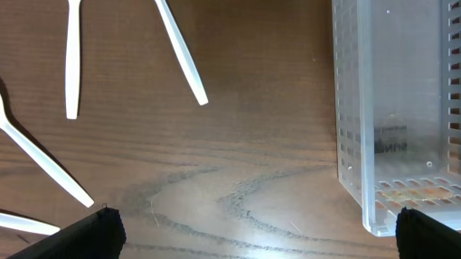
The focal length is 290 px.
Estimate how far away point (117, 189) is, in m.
0.269
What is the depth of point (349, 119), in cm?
23.6
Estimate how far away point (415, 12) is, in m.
0.276
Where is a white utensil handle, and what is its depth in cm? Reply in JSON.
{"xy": [50, 166], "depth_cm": 26.3}
